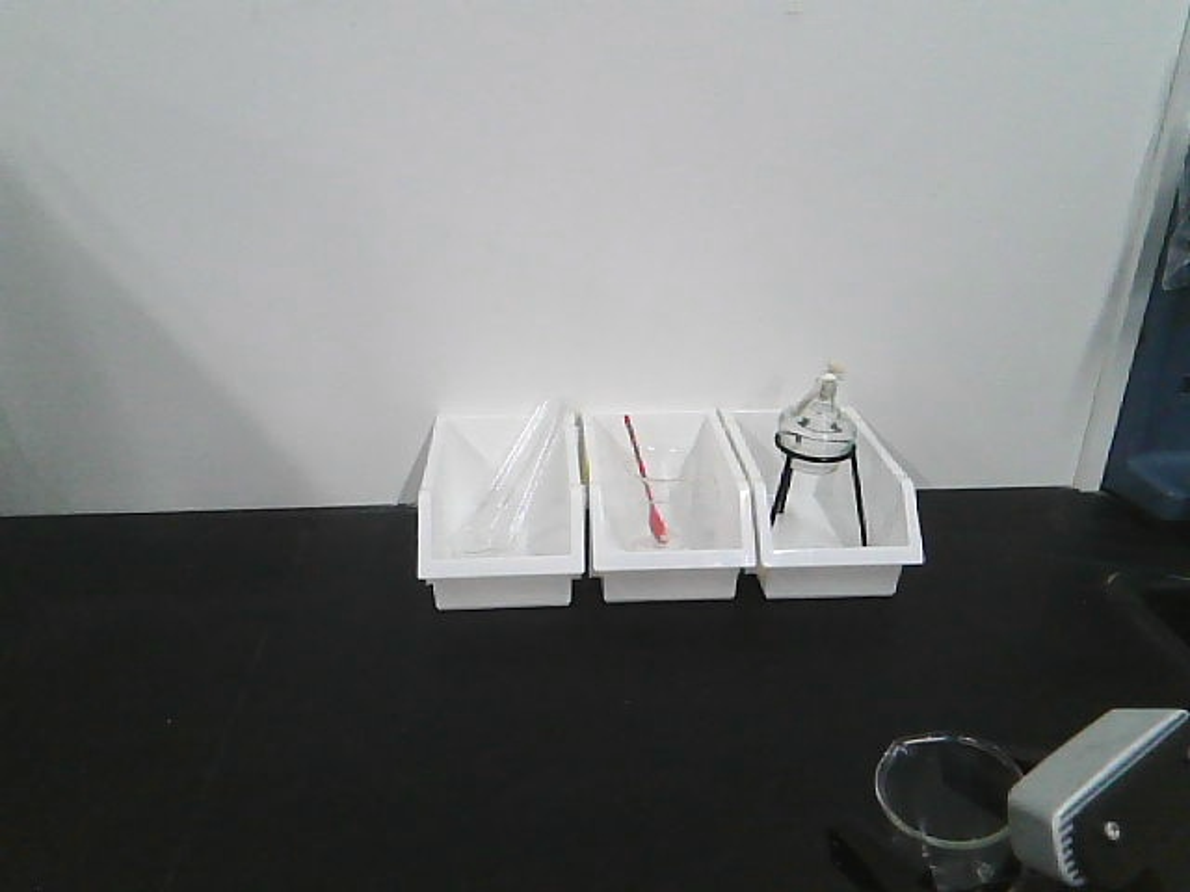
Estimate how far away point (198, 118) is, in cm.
88.9
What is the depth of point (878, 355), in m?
1.029
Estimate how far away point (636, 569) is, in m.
0.857
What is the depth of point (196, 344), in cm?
98.3
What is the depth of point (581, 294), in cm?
98.2
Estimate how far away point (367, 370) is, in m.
0.993
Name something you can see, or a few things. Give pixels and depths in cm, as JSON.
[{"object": "small beaker in bin", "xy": [666, 498], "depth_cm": 101.3}, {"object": "black metal tripod stand", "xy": [787, 459], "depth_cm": 103.6}, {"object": "glass alcohol lamp", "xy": [819, 415], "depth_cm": 90.4}, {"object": "clear glass tubes", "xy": [495, 519], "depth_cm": 99.7}, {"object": "red glass dropper", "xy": [657, 523], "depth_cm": 98.5}, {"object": "blue equipment at right", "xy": [1148, 463], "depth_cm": 105.8}]
